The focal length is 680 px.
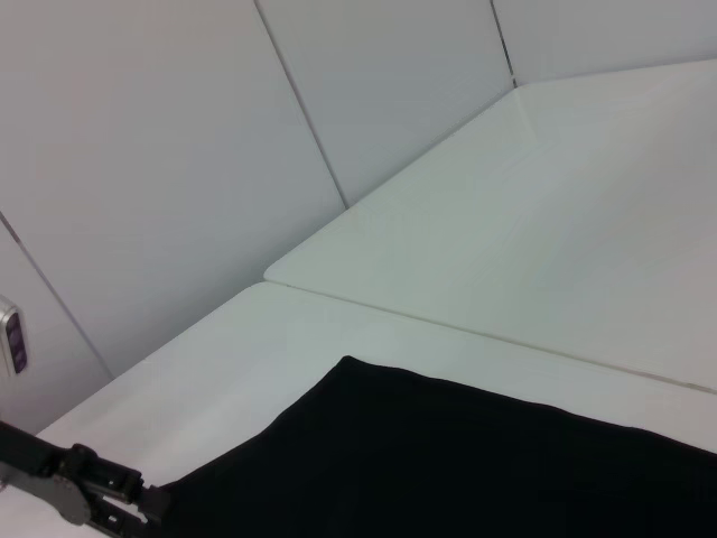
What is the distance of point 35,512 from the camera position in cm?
61.0

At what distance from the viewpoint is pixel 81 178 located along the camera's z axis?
0.764 meters

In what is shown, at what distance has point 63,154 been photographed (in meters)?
0.748

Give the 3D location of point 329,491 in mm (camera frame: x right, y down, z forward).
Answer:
(-25, 154, 475)

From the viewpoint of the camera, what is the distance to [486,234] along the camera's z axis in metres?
0.723

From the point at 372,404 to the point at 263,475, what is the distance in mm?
99

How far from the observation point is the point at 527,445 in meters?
0.436

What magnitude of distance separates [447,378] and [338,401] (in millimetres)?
93

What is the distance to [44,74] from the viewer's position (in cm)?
72.0

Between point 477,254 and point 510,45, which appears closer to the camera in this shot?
point 477,254

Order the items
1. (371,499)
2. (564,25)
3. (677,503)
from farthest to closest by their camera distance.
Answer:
(564,25)
(371,499)
(677,503)

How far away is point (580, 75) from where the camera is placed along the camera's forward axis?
1.017 metres

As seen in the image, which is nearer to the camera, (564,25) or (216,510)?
(216,510)

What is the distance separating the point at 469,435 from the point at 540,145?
513 millimetres

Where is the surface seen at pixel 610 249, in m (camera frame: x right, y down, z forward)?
(0.216, -0.019, 0.603)

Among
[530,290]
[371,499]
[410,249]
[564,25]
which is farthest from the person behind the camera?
[564,25]

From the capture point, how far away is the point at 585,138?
83.1 centimetres

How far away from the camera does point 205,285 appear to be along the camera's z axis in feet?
2.859

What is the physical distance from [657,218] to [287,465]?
38.9 cm

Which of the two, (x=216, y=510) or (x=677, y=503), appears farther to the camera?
(x=216, y=510)

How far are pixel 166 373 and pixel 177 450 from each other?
0.513 feet

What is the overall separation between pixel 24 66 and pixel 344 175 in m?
0.414

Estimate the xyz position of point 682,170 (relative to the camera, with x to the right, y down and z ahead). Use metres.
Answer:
(0.310, -0.098, 0.669)
